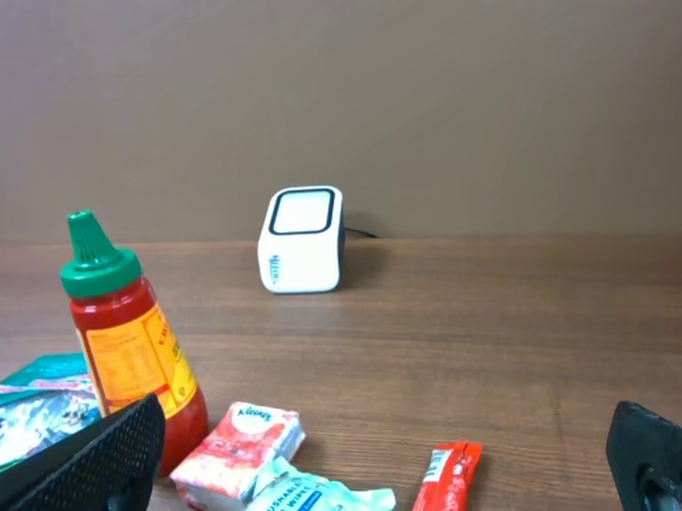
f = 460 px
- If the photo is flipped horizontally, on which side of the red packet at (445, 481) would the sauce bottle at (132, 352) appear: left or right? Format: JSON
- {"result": "right"}
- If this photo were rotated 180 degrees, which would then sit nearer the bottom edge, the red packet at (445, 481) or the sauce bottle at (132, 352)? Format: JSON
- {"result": "the sauce bottle"}
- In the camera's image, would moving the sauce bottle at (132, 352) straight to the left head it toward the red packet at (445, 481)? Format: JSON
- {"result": "no"}
